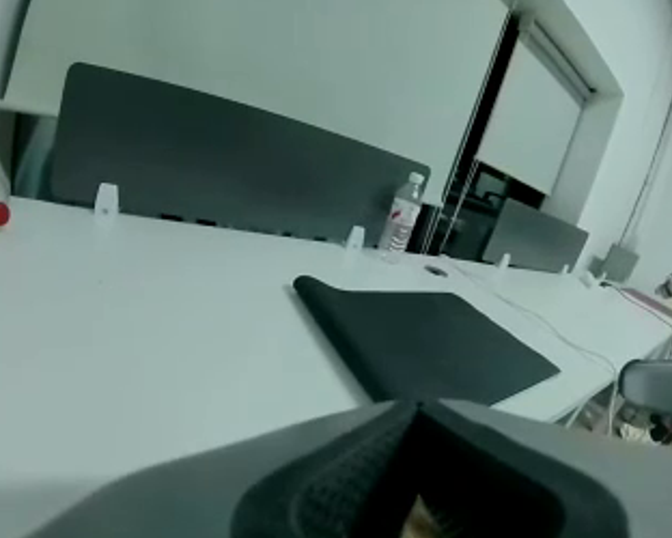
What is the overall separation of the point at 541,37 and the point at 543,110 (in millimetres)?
352

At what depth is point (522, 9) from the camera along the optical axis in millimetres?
912

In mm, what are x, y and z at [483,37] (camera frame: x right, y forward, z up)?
(462, 867, 793)

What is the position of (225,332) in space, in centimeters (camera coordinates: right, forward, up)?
(-13.0, 38.5, -7.4)

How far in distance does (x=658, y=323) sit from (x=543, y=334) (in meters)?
1.02

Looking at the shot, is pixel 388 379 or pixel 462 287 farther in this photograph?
pixel 462 287

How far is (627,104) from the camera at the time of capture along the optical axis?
122.5 centimetres

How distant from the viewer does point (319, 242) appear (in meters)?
0.79

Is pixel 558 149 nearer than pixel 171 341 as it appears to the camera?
No

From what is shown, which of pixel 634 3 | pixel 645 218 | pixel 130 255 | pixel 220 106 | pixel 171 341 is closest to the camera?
pixel 171 341

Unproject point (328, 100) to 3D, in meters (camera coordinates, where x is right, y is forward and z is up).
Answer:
(-0.034, 0.800, 0.440)

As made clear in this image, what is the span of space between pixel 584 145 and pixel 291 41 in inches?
63.48

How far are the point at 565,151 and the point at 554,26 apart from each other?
0.74 metres

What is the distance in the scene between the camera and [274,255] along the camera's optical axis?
0.64 meters

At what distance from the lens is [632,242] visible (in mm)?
1987

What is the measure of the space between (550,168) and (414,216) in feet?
4.04

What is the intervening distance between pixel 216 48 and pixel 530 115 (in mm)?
1292

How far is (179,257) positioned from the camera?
0.52 meters

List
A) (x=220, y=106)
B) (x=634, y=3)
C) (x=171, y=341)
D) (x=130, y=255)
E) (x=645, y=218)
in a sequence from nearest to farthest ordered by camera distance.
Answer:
(x=171, y=341) < (x=130, y=255) < (x=220, y=106) < (x=634, y=3) < (x=645, y=218)

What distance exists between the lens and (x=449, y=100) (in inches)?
36.82

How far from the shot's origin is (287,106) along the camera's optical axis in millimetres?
772

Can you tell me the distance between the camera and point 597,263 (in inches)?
72.36

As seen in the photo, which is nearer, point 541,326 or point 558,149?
point 541,326
